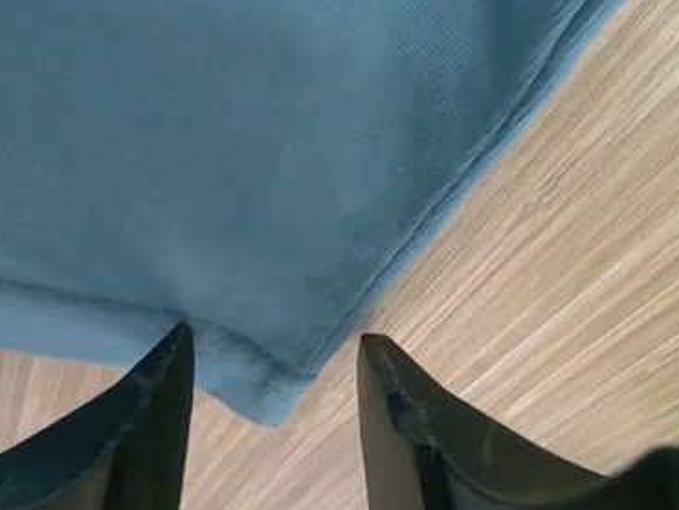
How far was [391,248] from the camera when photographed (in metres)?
0.13

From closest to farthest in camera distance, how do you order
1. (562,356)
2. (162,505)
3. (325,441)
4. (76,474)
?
(76,474) → (162,505) → (562,356) → (325,441)

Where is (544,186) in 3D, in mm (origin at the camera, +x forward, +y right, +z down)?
(124, 34, -12)

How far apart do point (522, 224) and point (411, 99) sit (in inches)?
1.53

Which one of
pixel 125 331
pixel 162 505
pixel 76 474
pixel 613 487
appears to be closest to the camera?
pixel 613 487

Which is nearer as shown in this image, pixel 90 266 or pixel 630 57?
pixel 630 57

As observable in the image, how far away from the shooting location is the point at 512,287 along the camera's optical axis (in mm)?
147

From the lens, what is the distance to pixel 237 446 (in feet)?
0.65

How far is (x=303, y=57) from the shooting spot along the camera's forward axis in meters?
0.10

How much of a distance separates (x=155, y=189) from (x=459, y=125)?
0.05 metres

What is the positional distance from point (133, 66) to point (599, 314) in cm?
11.3

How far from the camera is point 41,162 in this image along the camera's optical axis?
0.11 metres

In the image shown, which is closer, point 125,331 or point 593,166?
point 593,166

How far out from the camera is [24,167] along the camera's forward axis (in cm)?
10.7

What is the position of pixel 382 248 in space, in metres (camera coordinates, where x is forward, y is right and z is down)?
(0.132, 0.008, -0.001)

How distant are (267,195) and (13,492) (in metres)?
0.07

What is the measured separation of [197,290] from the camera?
13.7cm

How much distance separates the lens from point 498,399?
7.44 inches

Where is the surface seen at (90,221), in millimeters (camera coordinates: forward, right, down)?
(118, -42, -6)

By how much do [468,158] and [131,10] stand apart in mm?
56

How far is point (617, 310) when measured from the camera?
15.9cm

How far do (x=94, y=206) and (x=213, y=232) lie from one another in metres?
0.02

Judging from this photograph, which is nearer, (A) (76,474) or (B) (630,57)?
(A) (76,474)
